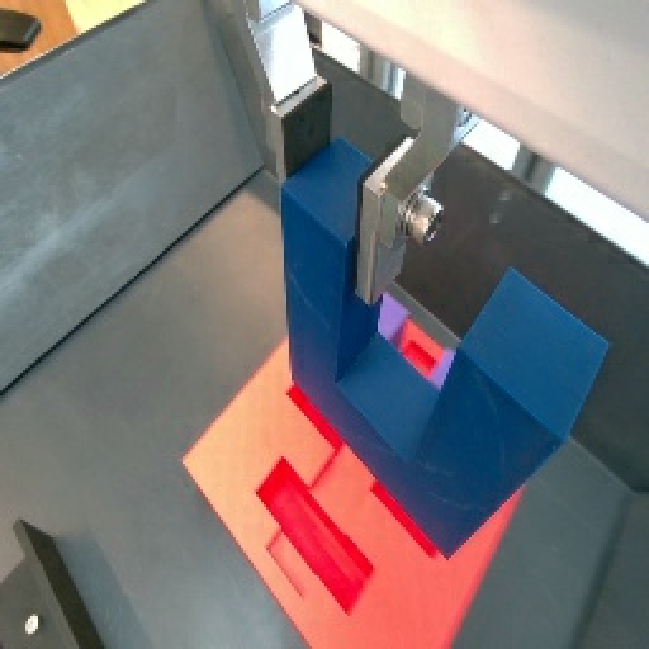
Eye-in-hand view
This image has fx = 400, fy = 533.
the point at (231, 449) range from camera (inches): 14
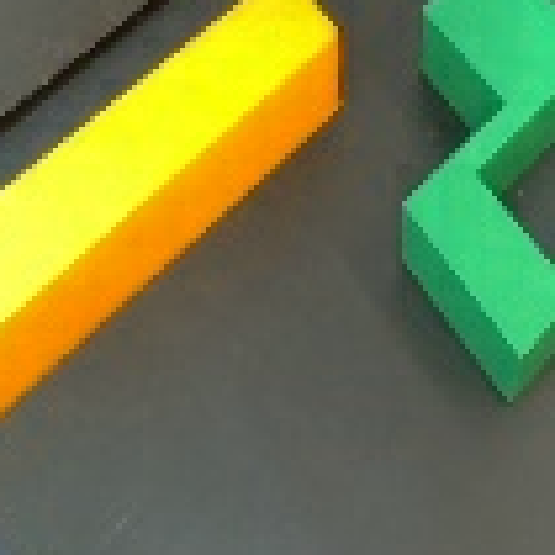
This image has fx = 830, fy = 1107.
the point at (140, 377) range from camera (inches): 13
